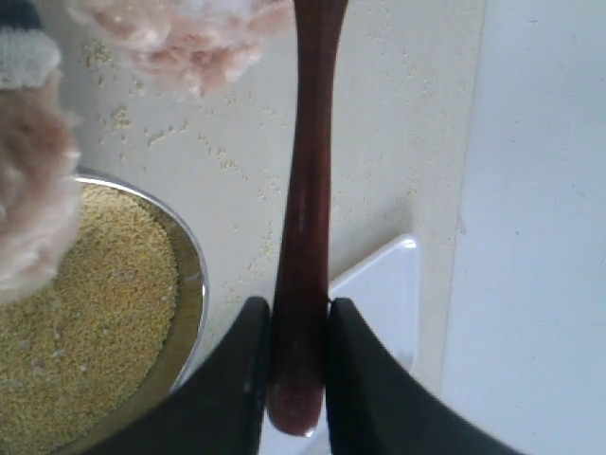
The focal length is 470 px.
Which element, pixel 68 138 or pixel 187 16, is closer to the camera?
pixel 68 138

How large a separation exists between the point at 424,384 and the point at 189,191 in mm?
463

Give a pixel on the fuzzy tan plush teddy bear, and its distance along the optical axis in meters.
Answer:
(189, 37), 0.150 meters

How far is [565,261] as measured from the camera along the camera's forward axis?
460 mm

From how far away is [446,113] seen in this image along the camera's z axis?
45.6 centimetres

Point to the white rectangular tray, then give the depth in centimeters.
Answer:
[380,284], 45.5 centimeters

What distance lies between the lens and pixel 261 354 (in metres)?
0.090

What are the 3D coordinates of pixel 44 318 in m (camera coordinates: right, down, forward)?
(-0.111, 0.048, 0.205)

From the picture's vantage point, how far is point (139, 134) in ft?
0.803

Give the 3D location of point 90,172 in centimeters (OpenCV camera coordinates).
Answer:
(-10.4, -1.7, 23.3)

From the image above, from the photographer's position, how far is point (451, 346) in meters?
0.613

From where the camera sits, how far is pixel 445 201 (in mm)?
506

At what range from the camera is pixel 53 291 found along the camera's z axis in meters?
0.207

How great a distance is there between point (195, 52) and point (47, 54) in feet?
0.192

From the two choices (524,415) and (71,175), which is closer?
(71,175)

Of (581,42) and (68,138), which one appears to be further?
(581,42)

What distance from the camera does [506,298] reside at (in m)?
0.526

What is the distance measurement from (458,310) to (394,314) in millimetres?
136

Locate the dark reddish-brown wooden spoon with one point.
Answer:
(309, 171)

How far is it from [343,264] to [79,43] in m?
0.268
